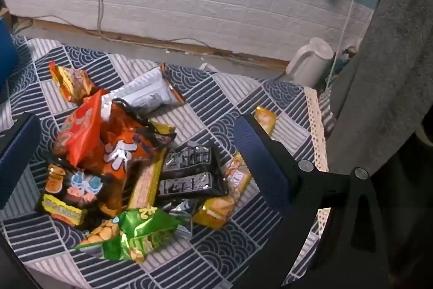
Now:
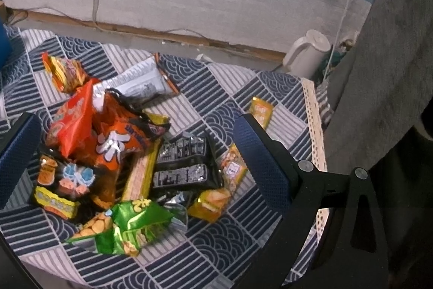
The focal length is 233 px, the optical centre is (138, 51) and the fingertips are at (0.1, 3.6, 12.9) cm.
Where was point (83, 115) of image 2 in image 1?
[91, 125]
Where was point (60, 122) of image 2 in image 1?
[68, 131]
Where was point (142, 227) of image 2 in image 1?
[148, 234]
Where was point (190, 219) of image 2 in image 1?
[195, 226]
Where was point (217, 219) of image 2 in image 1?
[221, 226]
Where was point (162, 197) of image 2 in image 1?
[168, 204]
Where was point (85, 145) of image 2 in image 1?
[93, 154]
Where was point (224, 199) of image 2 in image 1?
[228, 206]
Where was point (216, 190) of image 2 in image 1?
[221, 198]
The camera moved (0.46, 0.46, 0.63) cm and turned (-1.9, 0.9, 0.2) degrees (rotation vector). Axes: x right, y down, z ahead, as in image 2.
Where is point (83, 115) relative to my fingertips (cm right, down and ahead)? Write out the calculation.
Match in image 1: (91, 125)
Lens distortion: small
Without the rotation = (91, 125) rotated by (1.9, -0.9, -0.2) degrees = (88, 117)
Parallax in x = 88 - 83 = 5 px, too small to triangulate
Estimated depth: about 23.2 cm
Right of the camera: about -5.7 cm
Down from the camera: about 6.7 cm
From the fingertips = (right, down, depth) - fingertips = (-5.7, 6.7, 23.2) - (0.1, 3.6, 12.9) = (-5.8, 3.1, 10.3) cm
Is that point where the fingertips would close? no
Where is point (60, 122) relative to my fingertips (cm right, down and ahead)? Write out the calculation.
Match in image 1: (68, 131)
Lens distortion: small
Without the rotation = (68, 131) rotated by (1.9, -0.9, -0.2) degrees = (65, 123)
Parallax in x = 65 - 60 = 5 px, too small to triangulate
Estimated depth: about 27.5 cm
Right of the camera: about -9.9 cm
Down from the camera: about 9.0 cm
From the fingertips = (right, down, depth) - fingertips = (-9.9, 9.0, 27.5) - (0.1, 3.6, 12.9) = (-10.0, 5.4, 14.6) cm
Is that point where the fingertips would close? no
